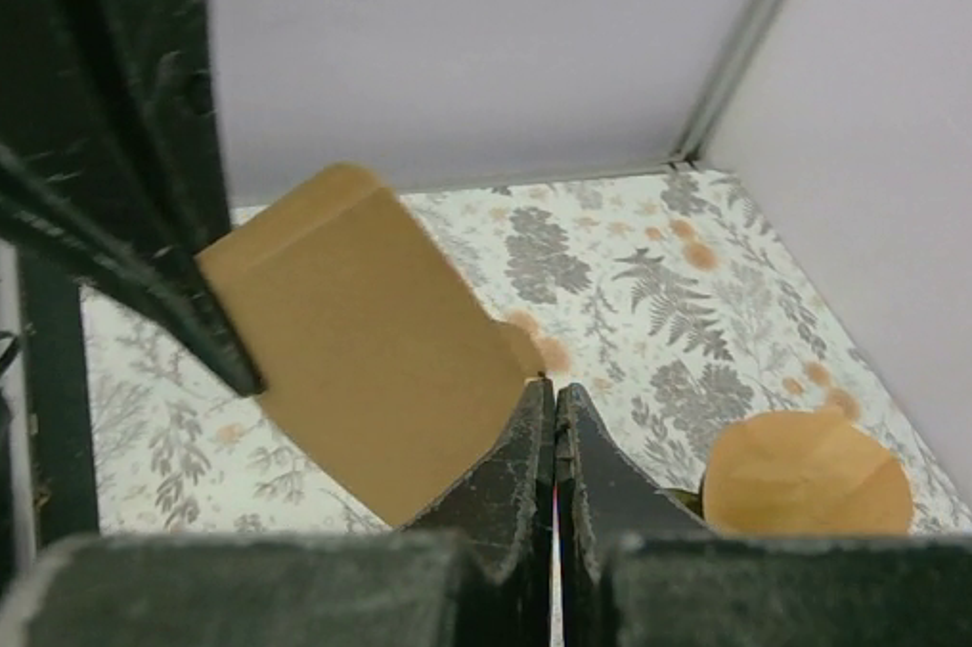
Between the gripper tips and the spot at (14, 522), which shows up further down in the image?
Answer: the spot at (14, 522)
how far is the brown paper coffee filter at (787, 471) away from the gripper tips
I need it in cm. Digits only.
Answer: 30.2
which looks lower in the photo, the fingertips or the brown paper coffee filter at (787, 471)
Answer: the brown paper coffee filter at (787, 471)
